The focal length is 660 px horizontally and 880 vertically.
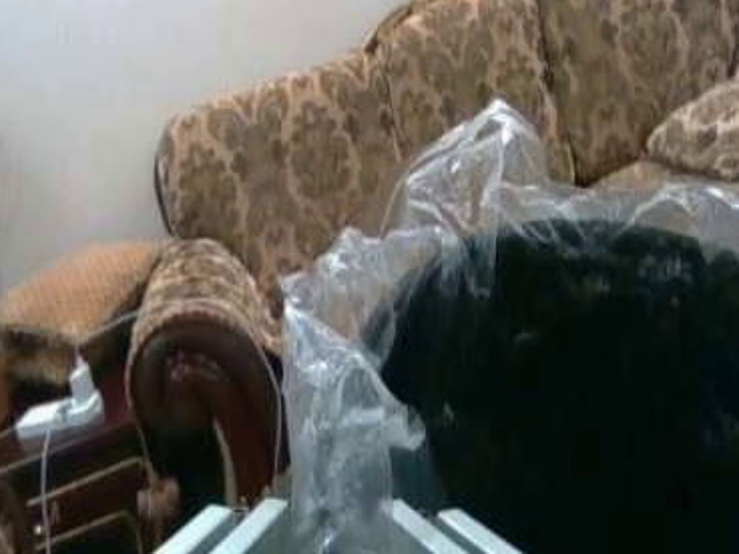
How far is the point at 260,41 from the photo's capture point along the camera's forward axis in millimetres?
2282

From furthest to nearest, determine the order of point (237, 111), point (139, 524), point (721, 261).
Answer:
point (237, 111)
point (139, 524)
point (721, 261)

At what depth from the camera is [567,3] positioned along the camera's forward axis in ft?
7.305

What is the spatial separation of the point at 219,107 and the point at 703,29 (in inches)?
62.71

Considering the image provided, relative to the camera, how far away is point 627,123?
2.232 m

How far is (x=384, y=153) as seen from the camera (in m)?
2.118

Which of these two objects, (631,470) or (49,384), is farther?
(49,384)

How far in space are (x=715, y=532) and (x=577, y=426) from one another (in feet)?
0.201

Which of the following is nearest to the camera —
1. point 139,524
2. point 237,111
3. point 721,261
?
point 721,261

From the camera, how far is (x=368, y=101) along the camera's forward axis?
2.115 metres

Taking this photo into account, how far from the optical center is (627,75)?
223.0 centimetres

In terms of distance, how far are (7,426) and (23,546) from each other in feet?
2.090

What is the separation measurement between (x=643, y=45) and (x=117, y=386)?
1.827 metres

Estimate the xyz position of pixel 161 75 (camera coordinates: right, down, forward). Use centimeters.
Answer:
(-73.6, -53.3, 221.5)

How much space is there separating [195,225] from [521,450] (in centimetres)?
181.9

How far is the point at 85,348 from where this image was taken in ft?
5.528

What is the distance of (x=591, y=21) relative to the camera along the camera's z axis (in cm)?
222.4

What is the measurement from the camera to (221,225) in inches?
79.09

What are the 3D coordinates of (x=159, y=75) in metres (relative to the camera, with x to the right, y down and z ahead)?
(-0.742, -0.533, 2.213)

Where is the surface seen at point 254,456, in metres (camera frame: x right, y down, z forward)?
(-0.283, 0.323, 1.546)

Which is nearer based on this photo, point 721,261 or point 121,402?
point 721,261

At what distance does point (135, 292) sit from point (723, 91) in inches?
71.86

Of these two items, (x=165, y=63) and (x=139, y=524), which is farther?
(x=165, y=63)
